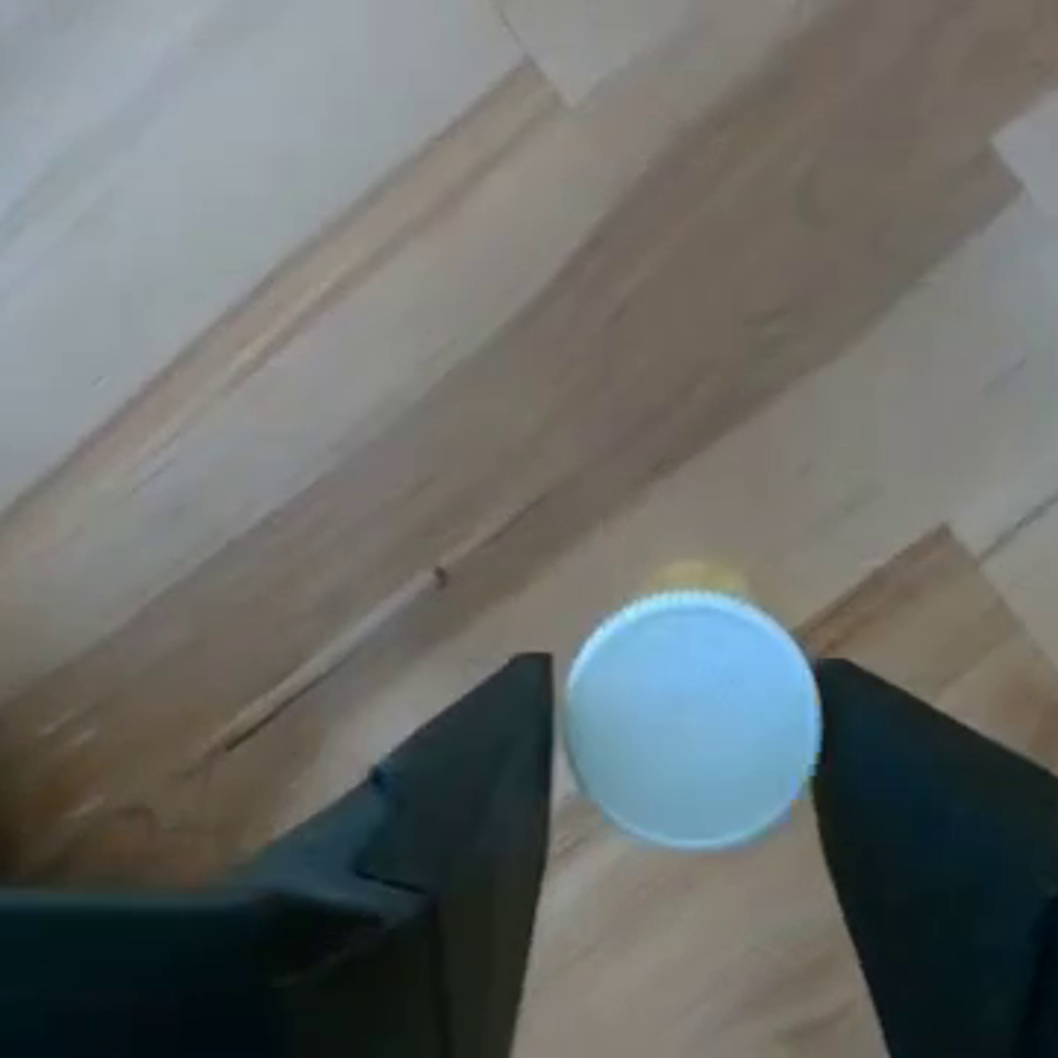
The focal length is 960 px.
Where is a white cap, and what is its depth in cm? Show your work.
Pixel: (692, 715)
Edges: (692, 592), (692, 847)
Apparent size = 847 - 592 = 255 px
Actual size ≈ 2.6 cm
Distance from the camera = focal length * actual size / apparent size = 960 * 2.6 / 255 = 9.8 cm
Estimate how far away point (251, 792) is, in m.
0.174
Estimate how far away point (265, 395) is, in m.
0.167
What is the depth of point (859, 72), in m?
0.152
